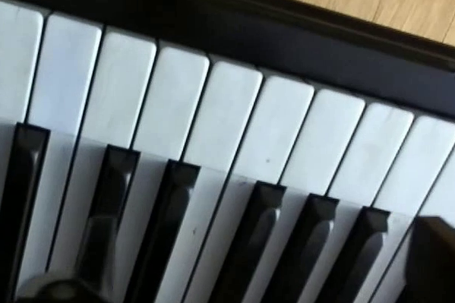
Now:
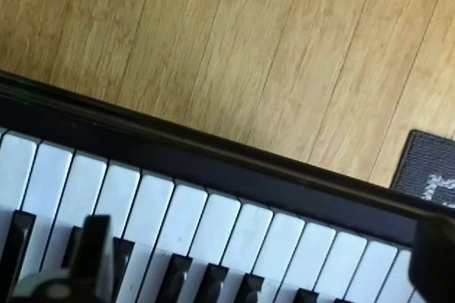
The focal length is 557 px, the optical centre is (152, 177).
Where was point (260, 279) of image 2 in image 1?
[384, 213]
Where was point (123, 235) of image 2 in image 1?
[183, 155]
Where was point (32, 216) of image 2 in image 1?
[44, 132]
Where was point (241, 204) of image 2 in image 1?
[366, 104]
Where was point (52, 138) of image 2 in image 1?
[66, 8]
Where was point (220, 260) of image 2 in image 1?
[327, 189]
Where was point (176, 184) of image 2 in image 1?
[266, 76]
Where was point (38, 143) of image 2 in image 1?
[46, 16]
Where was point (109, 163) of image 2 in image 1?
[160, 45]
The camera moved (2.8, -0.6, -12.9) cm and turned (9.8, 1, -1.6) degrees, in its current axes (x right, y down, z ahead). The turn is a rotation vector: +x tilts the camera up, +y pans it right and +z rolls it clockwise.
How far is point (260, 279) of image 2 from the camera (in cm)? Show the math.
Same point in image 1: (384, 213)
Lens distortion: small
With the camera's turn undone = (384, 213) rotated by (-9.8, -1, 1.6) degrees = (376, 317)
Shift in x = 376 - 260 = 116 px
Pixels from centre = 376 - 152 = 224 px
Depth = (focal length * move right - pixels from centre * move ahead) / shift = (557 * 2.8 - 224 * (-12.9)) / 116 = (1559.6 - (-2889.6)) / 116 = 4449.2 / 116 = 38.4 cm
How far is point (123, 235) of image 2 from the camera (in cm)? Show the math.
Same point in image 1: (183, 155)
Lens distortion: small
With the camera's turn undone = (183, 155) rotated by (-9.8, -1, 1.6) degrees = (173, 251)
Shift in x = 173 - 123 = 50 px
Pixels from centre = 173 - 152 = 21 px
Depth = (focal length * move right - pixels from centre * move ahead) / shift = (557 * 2.8 - 21 * (-12.9)) / 50 = (1559.6 - (-270.9)) / 50 = 1830.5 / 50 = 36.6 cm
